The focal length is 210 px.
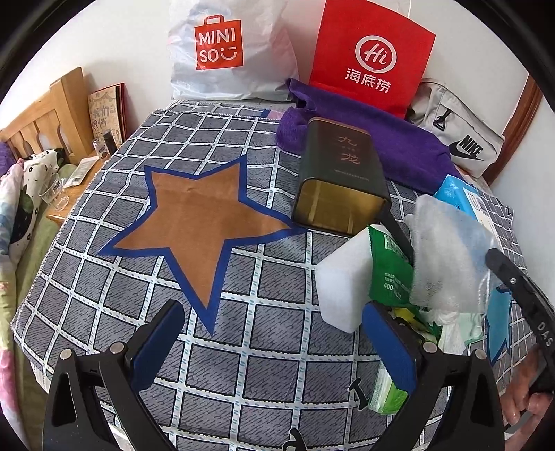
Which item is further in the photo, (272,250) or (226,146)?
(226,146)

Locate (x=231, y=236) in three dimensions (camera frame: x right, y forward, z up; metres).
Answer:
(-0.037, 0.187, 0.004)

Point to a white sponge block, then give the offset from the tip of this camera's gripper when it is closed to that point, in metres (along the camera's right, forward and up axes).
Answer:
[342, 281], offset (0.042, -0.006, 0.010)

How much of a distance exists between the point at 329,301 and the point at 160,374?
5.32 inches

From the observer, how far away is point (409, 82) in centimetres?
27.9

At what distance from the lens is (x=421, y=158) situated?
0.327m

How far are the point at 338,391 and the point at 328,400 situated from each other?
0.010 metres

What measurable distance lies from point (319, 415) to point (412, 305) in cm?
10.6

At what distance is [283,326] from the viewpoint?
0.496ft

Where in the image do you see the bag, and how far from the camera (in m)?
(447,253), 0.141 m

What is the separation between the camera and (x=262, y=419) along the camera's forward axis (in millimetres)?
113

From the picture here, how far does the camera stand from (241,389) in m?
0.124

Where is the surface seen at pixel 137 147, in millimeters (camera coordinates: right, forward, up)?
(-196, 240, 136)

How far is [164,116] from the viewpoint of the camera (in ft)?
0.942

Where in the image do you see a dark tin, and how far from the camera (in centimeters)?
(343,173), 16.1 centimeters

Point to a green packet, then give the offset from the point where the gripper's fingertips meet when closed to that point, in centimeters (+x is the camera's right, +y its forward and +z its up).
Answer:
(388, 271), offset (7.4, -0.8, 1.6)

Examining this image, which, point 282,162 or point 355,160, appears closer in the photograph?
point 355,160

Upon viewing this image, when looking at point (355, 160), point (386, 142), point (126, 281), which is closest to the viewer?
point (126, 281)

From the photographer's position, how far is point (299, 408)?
0.120 m

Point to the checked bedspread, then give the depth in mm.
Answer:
(242, 347), 140 mm

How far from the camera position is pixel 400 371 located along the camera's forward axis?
0.063 metres

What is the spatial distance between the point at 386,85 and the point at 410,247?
38.1cm
